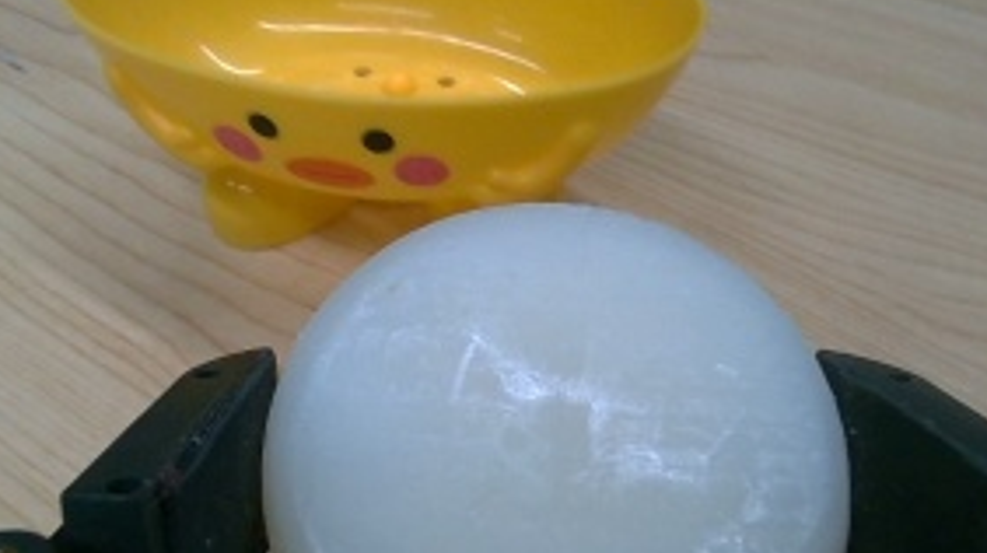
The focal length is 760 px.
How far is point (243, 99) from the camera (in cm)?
13.1
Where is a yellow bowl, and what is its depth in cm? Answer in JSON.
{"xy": [411, 113], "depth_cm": 12.6}
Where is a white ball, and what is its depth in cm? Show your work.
Position in the image: (554, 456)
Opposite edges: (267, 490), (845, 490)
Apparent span = 845 − 267 = 578 px
Actual span ≈ 6.2 cm
Depth = focal length × actual span ÷ apparent span = 760 × 6.2 ÷ 578 = 8.2 cm
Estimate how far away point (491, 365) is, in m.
0.079
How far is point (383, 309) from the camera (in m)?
0.084
